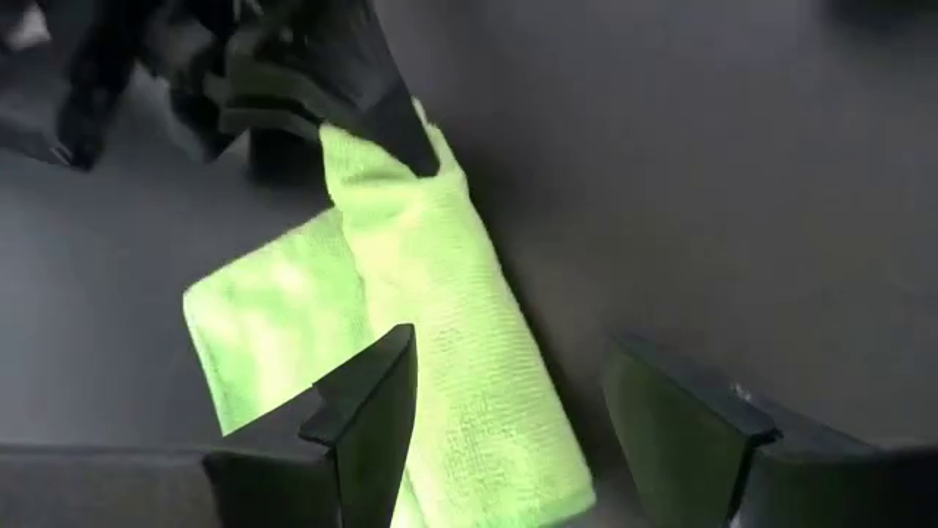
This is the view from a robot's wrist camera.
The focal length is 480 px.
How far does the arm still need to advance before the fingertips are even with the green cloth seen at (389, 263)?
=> Roughly 8 centimeters ahead of the tips.
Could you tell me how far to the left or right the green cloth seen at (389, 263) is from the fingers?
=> Maybe 4 centimeters to the left.
